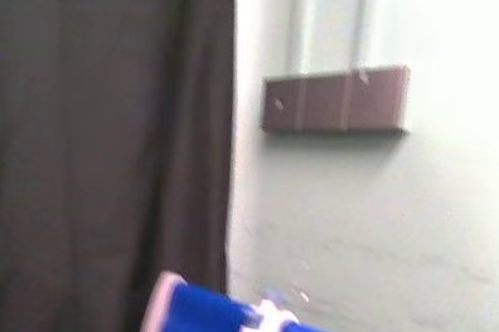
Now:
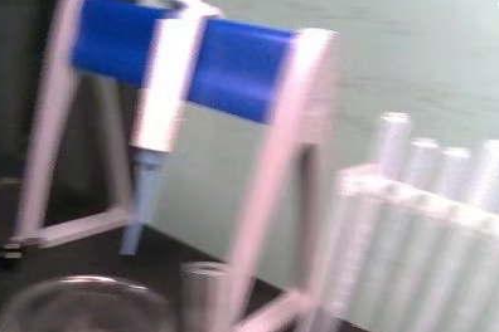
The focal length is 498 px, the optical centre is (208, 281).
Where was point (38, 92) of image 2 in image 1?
[133, 322]
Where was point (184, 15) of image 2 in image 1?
[262, 326]
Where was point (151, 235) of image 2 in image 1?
out of view
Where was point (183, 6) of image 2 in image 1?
[260, 318]
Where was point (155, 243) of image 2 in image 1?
out of view
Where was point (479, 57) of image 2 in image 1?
out of view
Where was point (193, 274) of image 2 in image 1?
out of view
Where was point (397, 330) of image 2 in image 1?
out of view
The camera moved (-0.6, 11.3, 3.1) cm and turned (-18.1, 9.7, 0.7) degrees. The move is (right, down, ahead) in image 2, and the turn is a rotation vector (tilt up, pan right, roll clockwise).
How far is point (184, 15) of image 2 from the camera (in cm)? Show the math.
Same point in image 1: (262, 326)
Lens distortion: small
With the camera's turn undone = (262, 326) rotated by (18.1, -9.7, -0.7) degrees = (177, 166)
Parallax in y = 166 − 15 = 151 px
Pixels from centre = 166 − 281 = -115 px
Depth = (focal length × move down − pixels from centre × move ahead) / parallax = (498 × 11.3 − (-115) × 3.1) / 151 = (5627.4 − (-356.5)) / 151 = 5983.9 / 151 = 39.6 cm
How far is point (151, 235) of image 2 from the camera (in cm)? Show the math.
Same point in image 1: out of view, so can't triangulate
Depth by eye ≈ 66.7 cm
